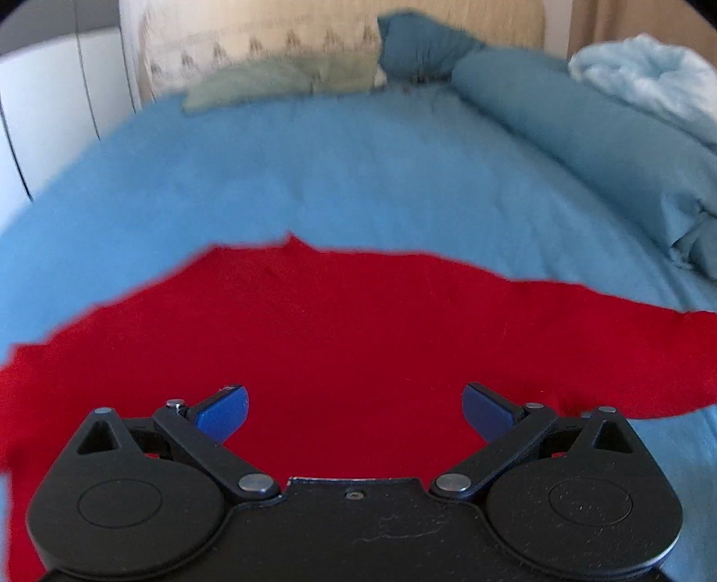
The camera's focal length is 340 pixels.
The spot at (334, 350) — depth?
Around 22.2 cm
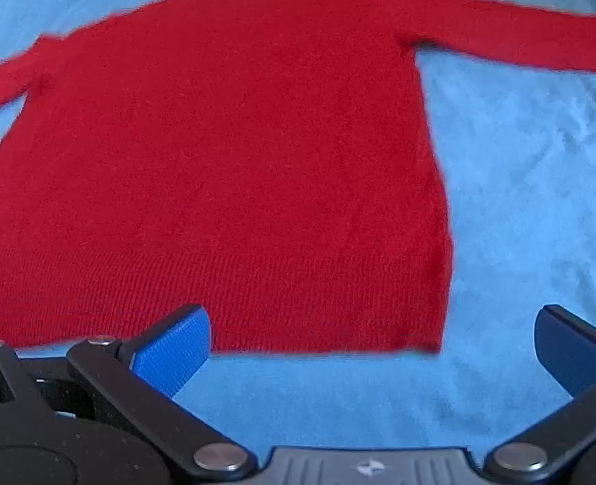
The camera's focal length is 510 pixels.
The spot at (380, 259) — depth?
Around 24.7 cm
